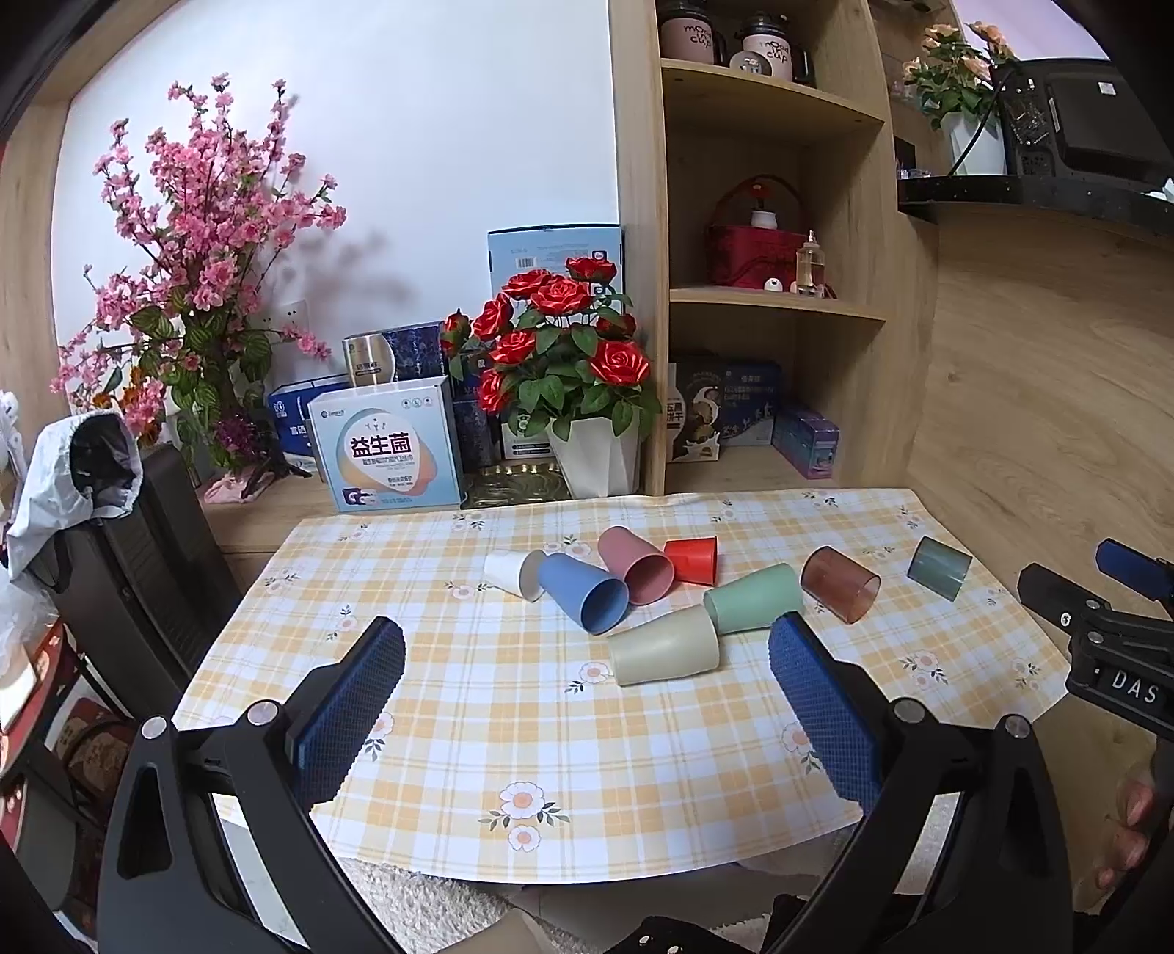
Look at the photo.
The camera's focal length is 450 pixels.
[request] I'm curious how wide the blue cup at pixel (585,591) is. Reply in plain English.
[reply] Approximately 6.3 cm.
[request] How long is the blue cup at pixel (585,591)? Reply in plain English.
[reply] Around 11.8 cm long.
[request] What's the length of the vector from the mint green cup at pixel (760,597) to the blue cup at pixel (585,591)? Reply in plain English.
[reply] 19.8 cm
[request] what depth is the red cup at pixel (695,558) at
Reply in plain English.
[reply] That's 55.7 cm.
